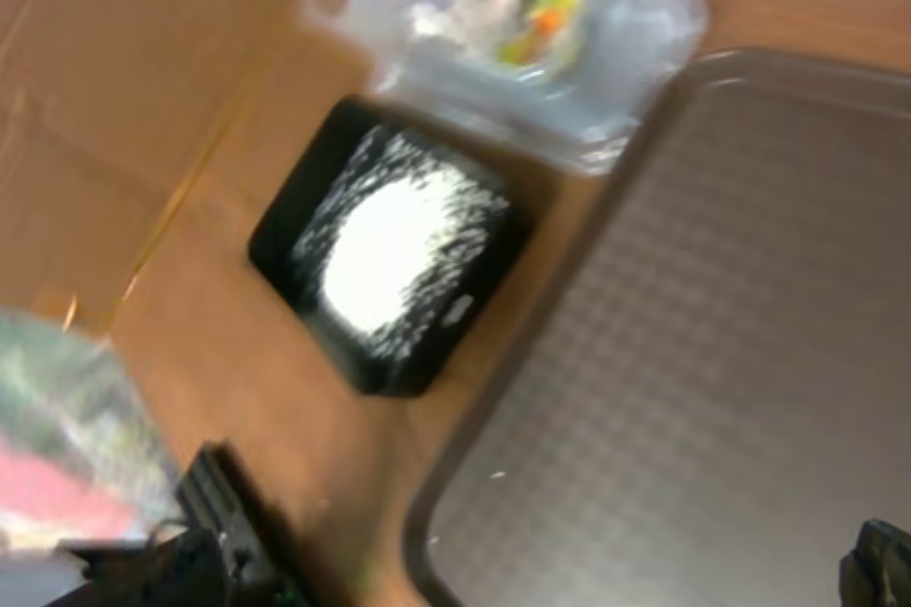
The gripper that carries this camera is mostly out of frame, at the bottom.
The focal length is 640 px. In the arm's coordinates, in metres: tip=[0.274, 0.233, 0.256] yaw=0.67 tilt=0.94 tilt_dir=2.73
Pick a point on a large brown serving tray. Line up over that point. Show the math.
Large brown serving tray: at (824, 332)
Going straight down, the gripper lands at: (826, 590)
Gap right in the picture ~ 0.018 m
Gap up in the picture ~ 0.130 m
Picture right, in the arm's axes = (cos(yaw), sin(yaw)) = (cos(0.67), sin(0.67)) = (0.784, 0.621)
Picture up, in the arm's axes = (-sin(yaw), cos(yaw)) = (-0.621, 0.784)
Move = gap right * picture right + gap up * picture up = 0.018 * (0.784, 0.621) + 0.130 * (-0.621, 0.784) = (-0.067, 0.113) m
Target = tip + move = (0.274, 0.233) + (-0.067, 0.113) = (0.207, 0.346) m
Length of the move = sqrt((-0.067)**2 + 0.113**2) = 0.131 m
Lined up before moving (within 0.02 m)? 0.131 >= 0.02, so no
